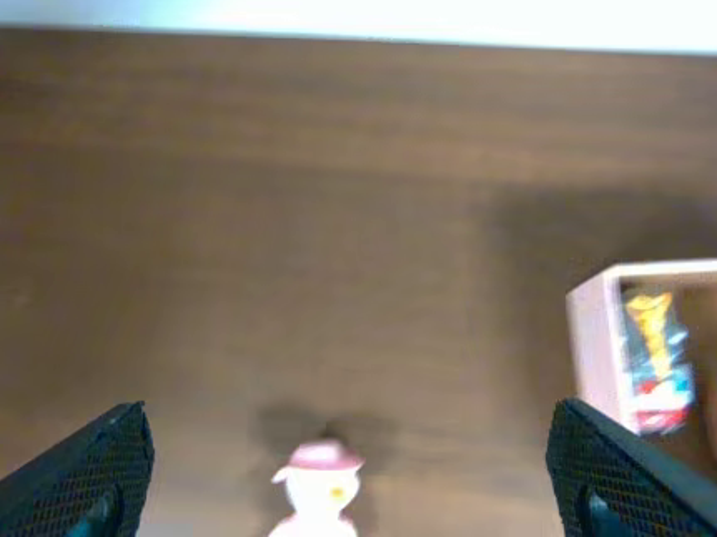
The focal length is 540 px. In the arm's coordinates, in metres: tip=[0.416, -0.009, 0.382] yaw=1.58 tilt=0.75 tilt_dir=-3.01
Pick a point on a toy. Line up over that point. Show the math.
Toy: at (316, 472)
Spot straight below the gripper: (404, 403)
Gap right in the picture ≈ -0.067 m
Gap up in the picture ≈ -0.051 m
Picture right, in the arm's axes = (cos(yaw), sin(yaw)) = (cos(1.58), sin(1.58)) = (-0.009, 1.000)
Picture up, in the arm's axes = (-sin(yaw), cos(yaw)) = (-1.000, -0.009)
Move = gap right × picture right + gap up × picture up = -0.067 × (-0.009, 1.000) + (-0.051) × (-1.000, -0.009) = (0.052, -0.067) m
New position = tip + move = (0.416, -0.009) + (0.052, -0.067) = (0.468, -0.076) m
Length of the move = √(0.052² + (-0.067)²) = 0.085 m
Lined up before the move (within 0.02 m)? 0.085 ≥ 0.02, so no
